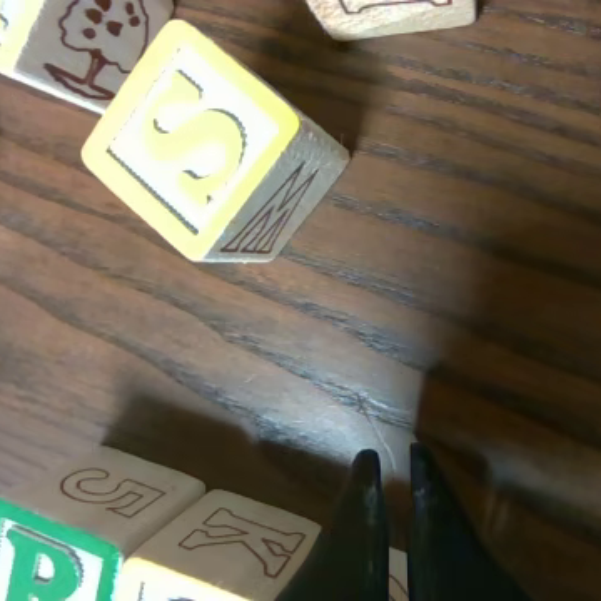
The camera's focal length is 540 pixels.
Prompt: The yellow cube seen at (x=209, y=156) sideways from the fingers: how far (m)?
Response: 0.028 left

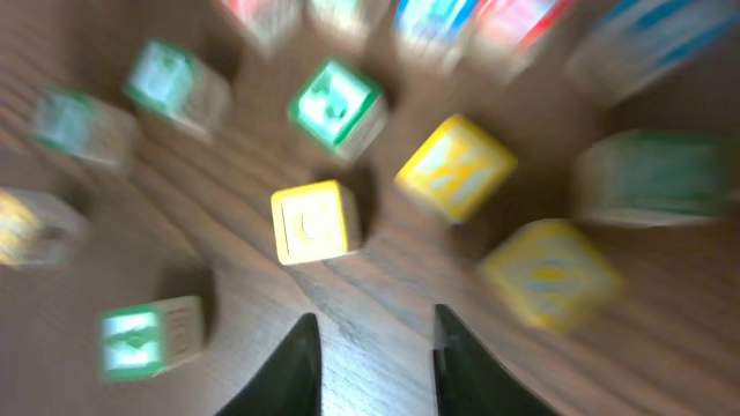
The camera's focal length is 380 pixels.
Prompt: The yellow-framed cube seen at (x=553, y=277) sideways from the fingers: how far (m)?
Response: 0.067 right

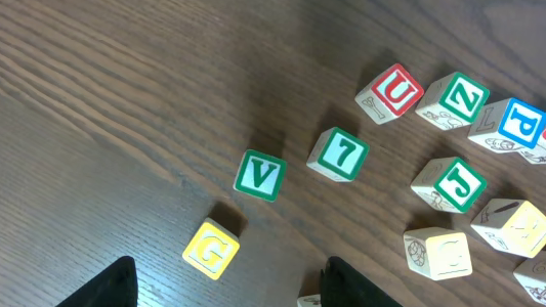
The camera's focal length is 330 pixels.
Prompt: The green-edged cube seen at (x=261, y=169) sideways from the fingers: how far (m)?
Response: 0.025 right

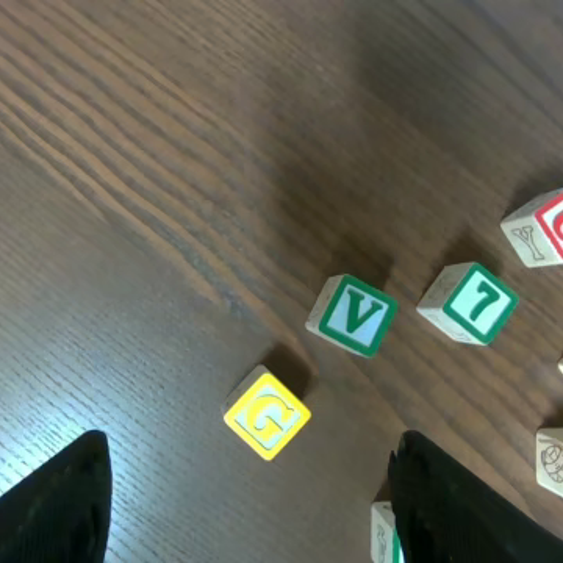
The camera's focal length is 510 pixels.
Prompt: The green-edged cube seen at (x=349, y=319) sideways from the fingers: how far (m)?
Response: 0.048 right

